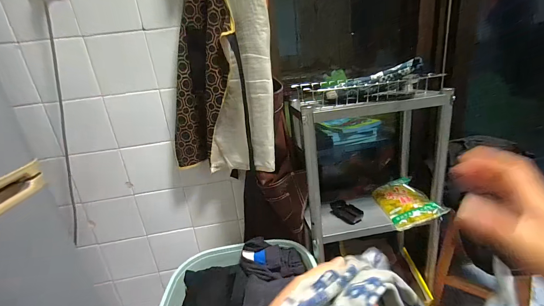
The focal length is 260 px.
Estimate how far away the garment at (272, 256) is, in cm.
77.3
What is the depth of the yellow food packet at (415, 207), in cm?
79.0
